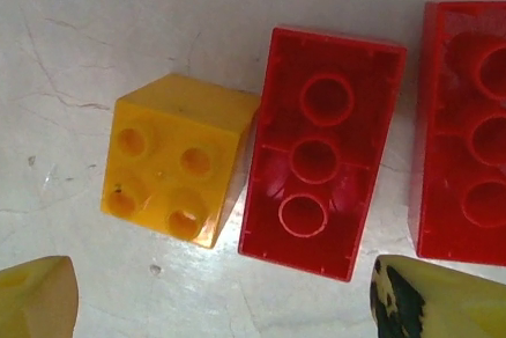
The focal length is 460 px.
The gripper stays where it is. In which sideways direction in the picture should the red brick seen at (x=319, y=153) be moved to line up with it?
left
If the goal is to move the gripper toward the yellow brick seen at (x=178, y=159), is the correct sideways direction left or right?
left
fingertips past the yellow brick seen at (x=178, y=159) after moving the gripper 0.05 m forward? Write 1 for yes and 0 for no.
1
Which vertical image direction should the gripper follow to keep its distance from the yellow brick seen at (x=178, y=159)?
down
